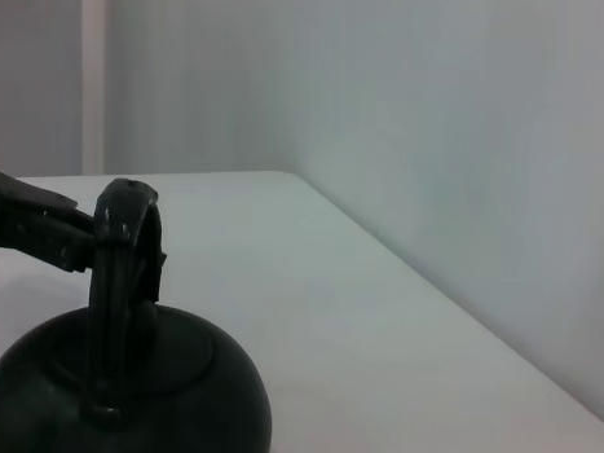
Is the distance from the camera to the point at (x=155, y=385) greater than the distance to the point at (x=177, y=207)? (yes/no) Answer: No.
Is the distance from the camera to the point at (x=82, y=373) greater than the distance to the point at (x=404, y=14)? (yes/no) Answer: No.
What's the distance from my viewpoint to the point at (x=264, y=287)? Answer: 23.4 inches.
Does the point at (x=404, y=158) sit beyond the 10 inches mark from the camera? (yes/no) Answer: Yes.
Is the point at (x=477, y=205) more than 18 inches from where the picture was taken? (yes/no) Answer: Yes.
